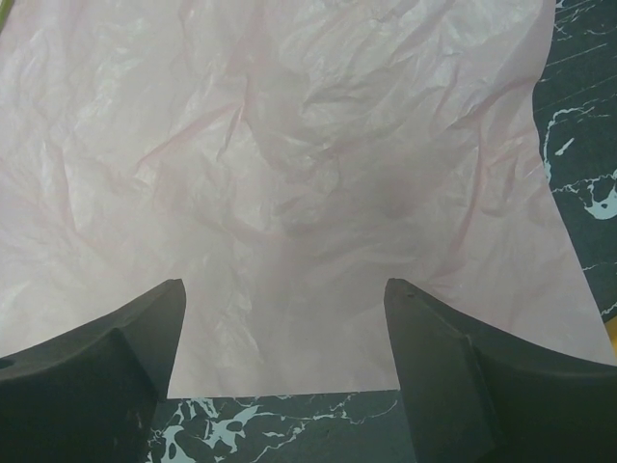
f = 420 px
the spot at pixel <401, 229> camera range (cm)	22
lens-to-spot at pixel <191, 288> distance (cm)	23
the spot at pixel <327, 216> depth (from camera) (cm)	22
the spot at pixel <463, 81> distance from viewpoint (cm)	21
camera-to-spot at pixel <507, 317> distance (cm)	19
